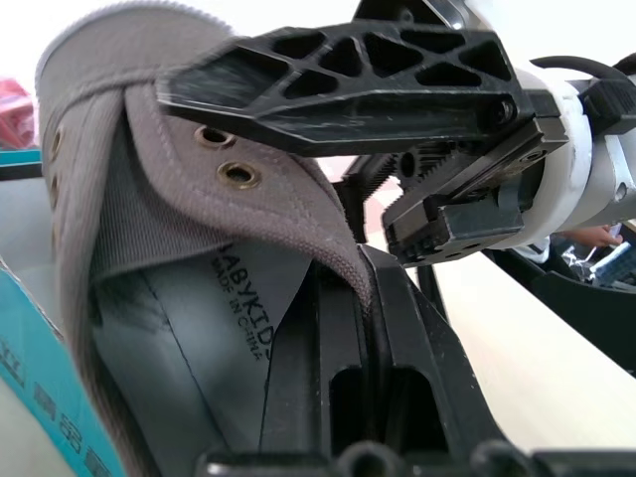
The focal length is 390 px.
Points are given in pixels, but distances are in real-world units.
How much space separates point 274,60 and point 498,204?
0.096 meters

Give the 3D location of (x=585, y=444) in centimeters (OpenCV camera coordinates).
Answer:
(26.4, 20.2, 38.1)

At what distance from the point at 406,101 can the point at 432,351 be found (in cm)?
4.8

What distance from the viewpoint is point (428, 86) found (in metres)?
0.077

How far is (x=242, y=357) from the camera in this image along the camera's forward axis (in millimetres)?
101

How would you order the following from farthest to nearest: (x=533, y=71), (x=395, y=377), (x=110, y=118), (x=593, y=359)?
(x=593, y=359), (x=533, y=71), (x=110, y=118), (x=395, y=377)

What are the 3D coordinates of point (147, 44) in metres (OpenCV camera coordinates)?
(-0.041, -0.047, 0.092)

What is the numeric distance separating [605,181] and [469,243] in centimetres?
4.9

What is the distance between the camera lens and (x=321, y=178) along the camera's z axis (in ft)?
0.264

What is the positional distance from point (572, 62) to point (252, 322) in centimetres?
14.9

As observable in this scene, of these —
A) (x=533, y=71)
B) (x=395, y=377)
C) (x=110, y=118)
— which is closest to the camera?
(x=395, y=377)

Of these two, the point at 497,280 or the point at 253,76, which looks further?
the point at 497,280

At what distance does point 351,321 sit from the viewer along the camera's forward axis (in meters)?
0.065

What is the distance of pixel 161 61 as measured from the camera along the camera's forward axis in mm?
88

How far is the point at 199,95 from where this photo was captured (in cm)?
7.3

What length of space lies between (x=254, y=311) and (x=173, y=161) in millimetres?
44

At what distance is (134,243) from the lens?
0.251 ft

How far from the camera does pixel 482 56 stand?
95mm

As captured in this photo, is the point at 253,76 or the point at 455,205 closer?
the point at 253,76

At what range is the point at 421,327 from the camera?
0.065 meters

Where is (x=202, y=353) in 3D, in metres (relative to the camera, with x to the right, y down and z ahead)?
(-0.030, 0.029, 0.100)

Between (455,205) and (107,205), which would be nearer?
(107,205)

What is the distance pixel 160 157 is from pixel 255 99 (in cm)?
2.1
